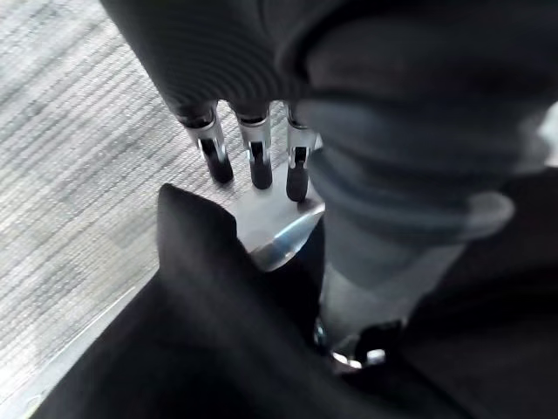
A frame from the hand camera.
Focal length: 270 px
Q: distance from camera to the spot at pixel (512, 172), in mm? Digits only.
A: 64
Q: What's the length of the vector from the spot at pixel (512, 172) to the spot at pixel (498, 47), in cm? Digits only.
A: 3.5
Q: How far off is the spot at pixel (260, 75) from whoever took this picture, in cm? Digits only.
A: 7.5
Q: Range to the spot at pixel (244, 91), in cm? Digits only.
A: 8.3
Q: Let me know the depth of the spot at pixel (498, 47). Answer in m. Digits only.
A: 0.039
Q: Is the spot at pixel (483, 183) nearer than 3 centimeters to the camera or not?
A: no
